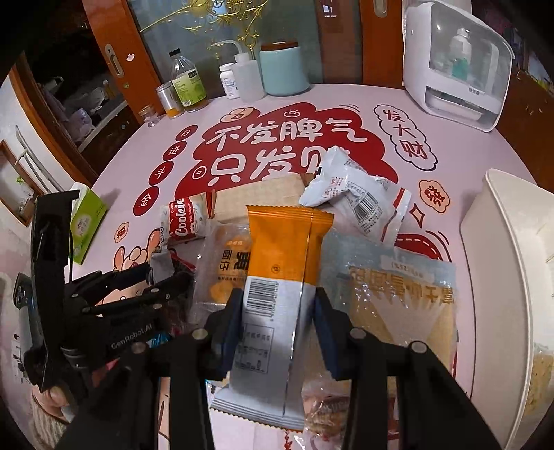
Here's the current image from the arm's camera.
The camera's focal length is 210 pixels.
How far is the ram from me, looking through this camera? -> This photo doesn't show any ram.
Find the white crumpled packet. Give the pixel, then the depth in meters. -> 360,197, 0.182 m
